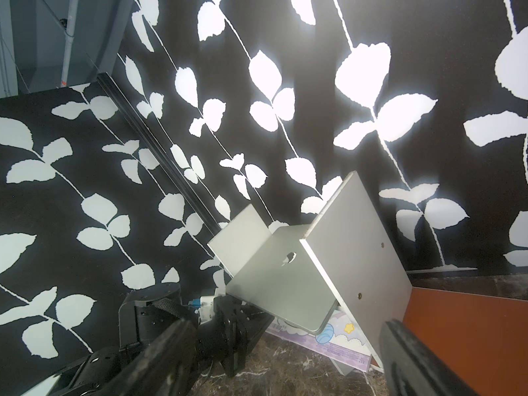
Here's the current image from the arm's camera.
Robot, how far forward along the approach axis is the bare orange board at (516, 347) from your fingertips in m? 0.108
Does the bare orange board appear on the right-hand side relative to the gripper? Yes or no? yes
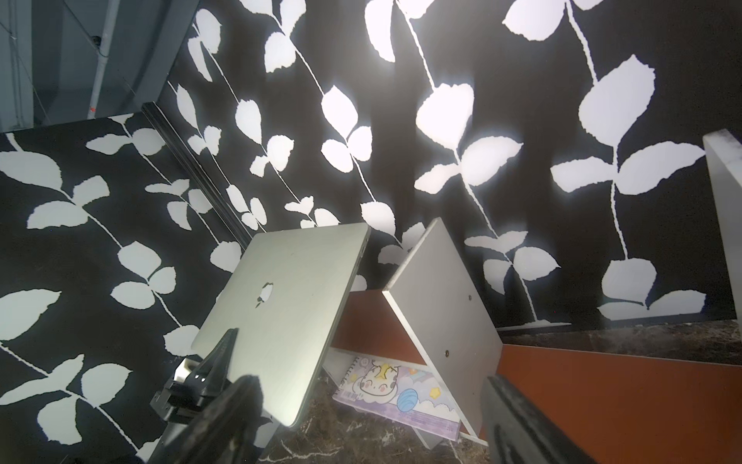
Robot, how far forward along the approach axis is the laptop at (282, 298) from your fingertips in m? 0.202
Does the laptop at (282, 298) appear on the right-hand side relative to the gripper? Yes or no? no
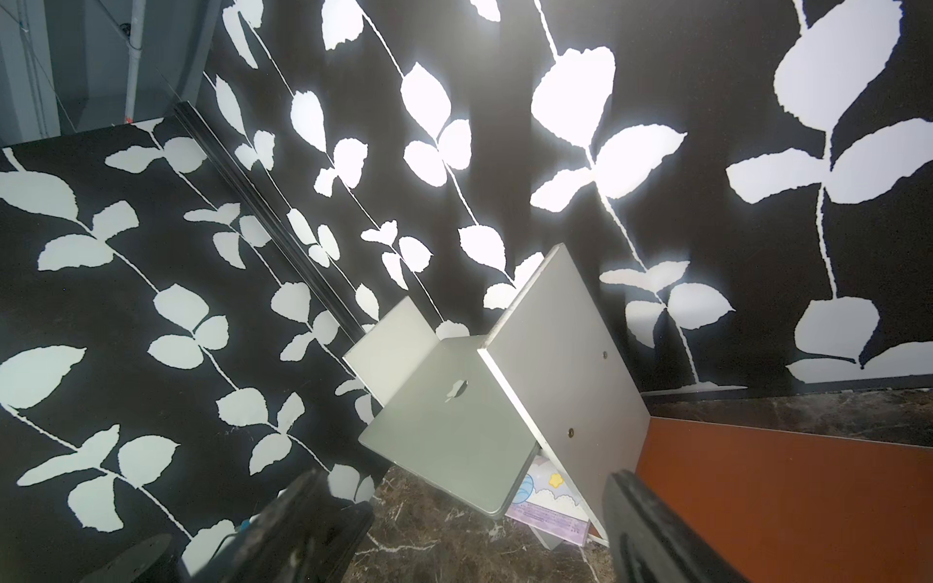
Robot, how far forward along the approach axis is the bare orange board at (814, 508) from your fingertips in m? 0.102
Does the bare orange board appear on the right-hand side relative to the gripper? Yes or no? yes
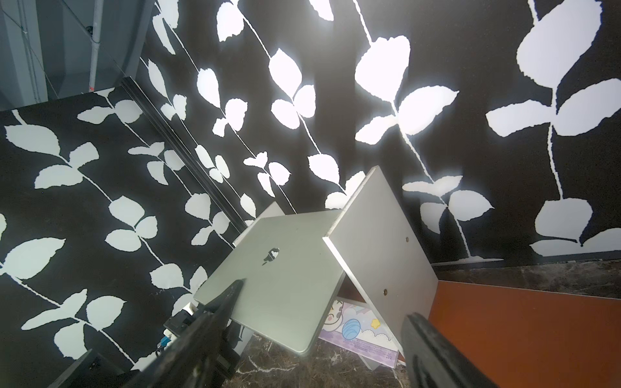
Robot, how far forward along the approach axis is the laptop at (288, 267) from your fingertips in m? 0.185
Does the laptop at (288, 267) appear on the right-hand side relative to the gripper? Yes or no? no
